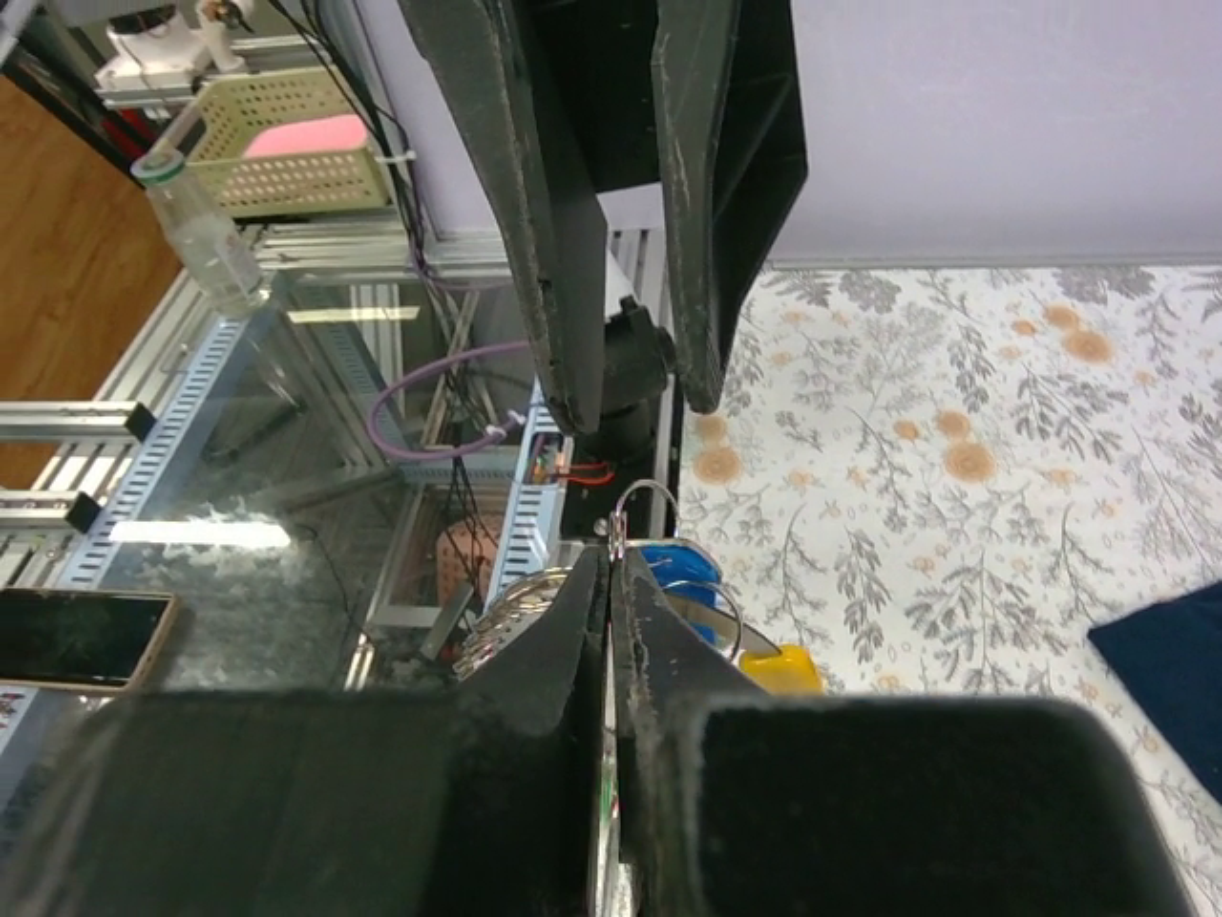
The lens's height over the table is 20 inches.
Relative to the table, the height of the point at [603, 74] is 17 inches.
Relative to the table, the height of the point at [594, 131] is 16 inches.
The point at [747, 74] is 17 inches above the table.
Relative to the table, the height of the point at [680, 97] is 17 inches.
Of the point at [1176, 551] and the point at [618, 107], the point at [618, 107] is higher.
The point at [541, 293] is 16 inches above the table.
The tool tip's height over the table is 15 inches.
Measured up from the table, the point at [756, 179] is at 16 inches.
